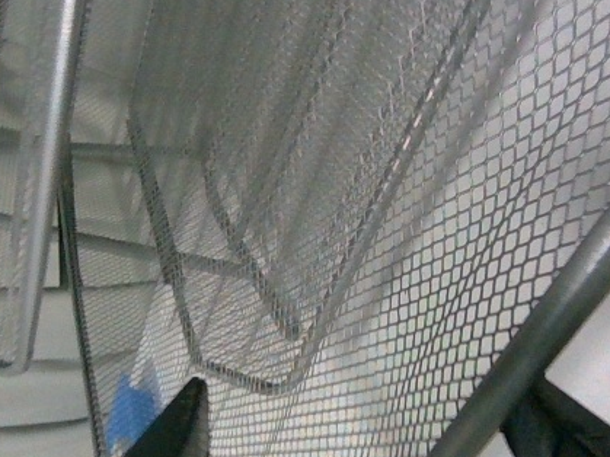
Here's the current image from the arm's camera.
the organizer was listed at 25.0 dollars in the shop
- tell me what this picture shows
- a close-up of a grey metal mesh rack or organizer with thick rounded frame bars, with dark gripper tips at the bottom edge and a patch of blue at the lower left.
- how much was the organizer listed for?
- it was listed at 25.0 dollars.
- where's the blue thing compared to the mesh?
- behind the mesh
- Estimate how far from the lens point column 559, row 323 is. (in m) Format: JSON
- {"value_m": 0.084}
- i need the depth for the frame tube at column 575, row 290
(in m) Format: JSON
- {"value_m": 0.081}
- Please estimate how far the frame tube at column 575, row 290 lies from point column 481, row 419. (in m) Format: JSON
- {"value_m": 0.025}
